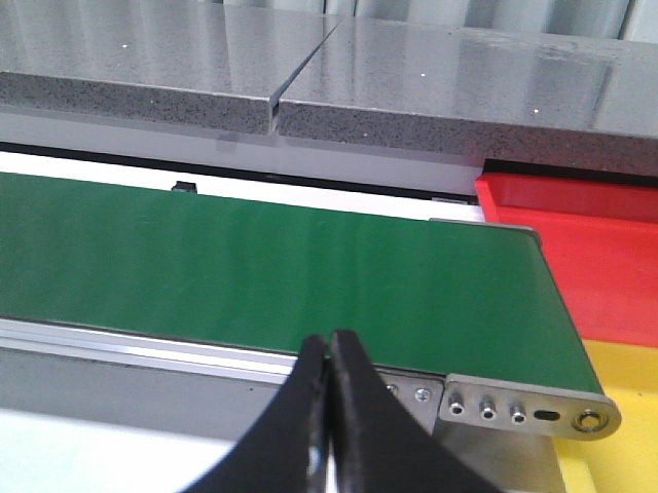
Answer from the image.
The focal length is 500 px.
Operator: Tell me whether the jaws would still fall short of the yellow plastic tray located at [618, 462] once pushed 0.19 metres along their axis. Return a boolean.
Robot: false
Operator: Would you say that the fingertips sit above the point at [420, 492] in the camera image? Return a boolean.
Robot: true
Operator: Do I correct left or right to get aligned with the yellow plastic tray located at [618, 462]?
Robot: right
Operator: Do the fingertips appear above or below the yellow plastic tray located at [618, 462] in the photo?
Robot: above
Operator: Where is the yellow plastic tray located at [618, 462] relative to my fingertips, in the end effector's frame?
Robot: right 0.159 metres, down 0.147 metres and forward 0.124 metres
